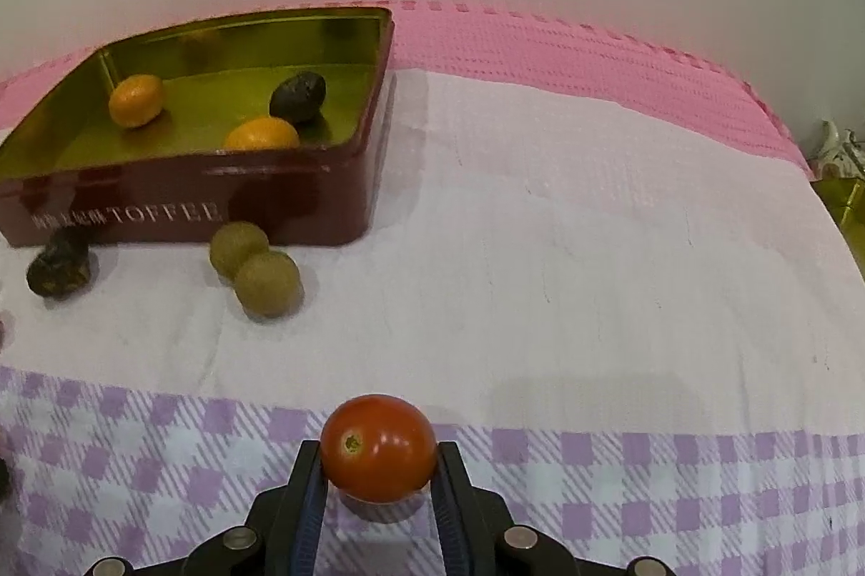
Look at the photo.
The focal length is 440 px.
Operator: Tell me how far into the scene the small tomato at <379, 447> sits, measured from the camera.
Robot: It's 10.2 centimeters away.
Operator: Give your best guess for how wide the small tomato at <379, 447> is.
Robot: roughly 2.9 centimeters
